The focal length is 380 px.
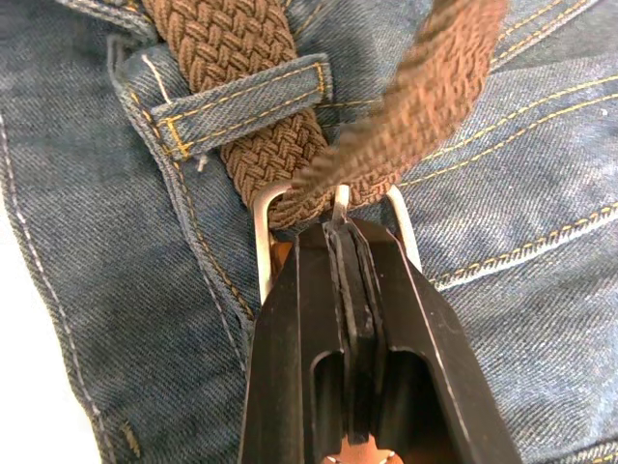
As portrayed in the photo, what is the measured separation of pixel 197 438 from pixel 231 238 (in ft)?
0.163

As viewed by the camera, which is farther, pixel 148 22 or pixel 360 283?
pixel 148 22

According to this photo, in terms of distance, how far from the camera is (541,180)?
4.45 inches

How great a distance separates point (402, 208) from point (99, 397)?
90 mm

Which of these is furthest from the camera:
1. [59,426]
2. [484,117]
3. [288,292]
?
[484,117]

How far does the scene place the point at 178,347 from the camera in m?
0.096

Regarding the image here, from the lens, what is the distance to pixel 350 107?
0.114 m

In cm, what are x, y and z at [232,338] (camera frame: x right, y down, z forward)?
(-2.0, 2.8, 9.8)

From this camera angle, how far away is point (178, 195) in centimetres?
10.2

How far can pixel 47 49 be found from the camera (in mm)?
118

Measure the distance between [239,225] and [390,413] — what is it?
62 mm

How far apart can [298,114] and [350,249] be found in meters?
0.049

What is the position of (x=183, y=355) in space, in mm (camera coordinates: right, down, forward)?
(-32, 32, 96)

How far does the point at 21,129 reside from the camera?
0.112 m

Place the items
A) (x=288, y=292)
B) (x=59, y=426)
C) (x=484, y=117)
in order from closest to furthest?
(x=288, y=292) → (x=59, y=426) → (x=484, y=117)

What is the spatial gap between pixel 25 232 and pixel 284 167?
72 millimetres

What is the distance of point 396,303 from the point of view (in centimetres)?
6.4

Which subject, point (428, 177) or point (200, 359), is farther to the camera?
point (428, 177)

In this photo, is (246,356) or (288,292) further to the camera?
(246,356)

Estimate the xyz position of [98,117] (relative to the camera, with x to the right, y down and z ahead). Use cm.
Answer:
(-6.4, -3.3, 11.4)

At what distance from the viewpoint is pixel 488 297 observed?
104 millimetres

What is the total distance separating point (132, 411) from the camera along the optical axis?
3.64 inches

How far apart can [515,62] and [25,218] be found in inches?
6.17
